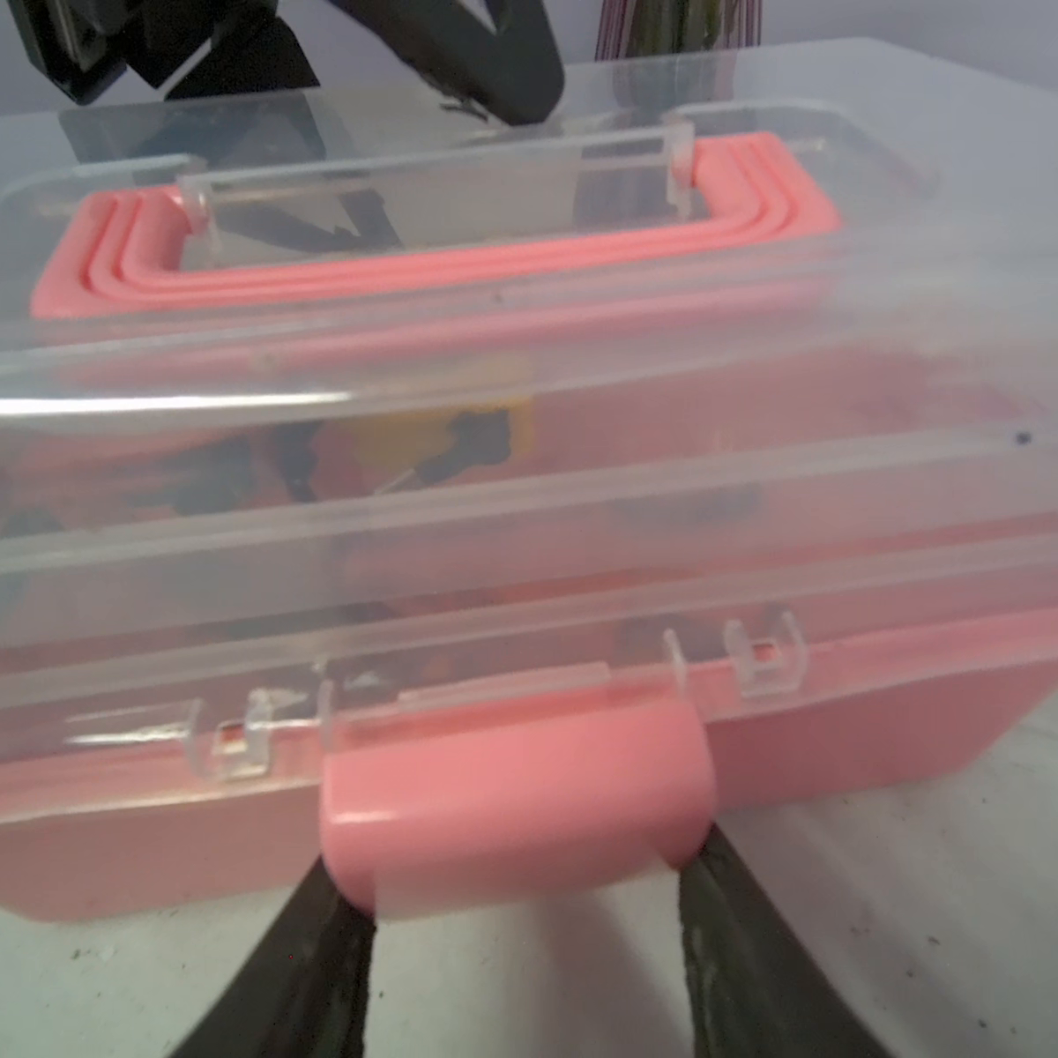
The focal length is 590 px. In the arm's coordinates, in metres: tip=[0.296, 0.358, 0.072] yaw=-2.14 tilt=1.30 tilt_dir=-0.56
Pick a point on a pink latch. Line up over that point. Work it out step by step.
Pink latch: pixel (517, 804)
Going straight down, the gripper lands at: (522, 858)
Offset right in the image ≈ 0.000 m
Offset up in the image ≈ -0.004 m
Image right, in the arm's axes = (cos(yaw), sin(yaw)) = (cos(-2.14), sin(-2.14)) = (-0.539, -0.842)
Image up, in the arm's axes = (-sin(yaw), cos(yaw)) = (0.842, -0.539)
Move = offset right * image right + offset up * image up = 0.000 * (-0.539, -0.842) + (-0.004) * (0.842, -0.539) = (-0.003, 0.002) m
New position = tip + move = (0.296, 0.358) + (-0.003, 0.002) = (0.293, 0.360) m
Length of the move = sqrt((-0.003)^2 + 0.002^2) = 0.004 m
Lined up to begin with (within 0.02 m)? 0.004 < 0.02, so yes
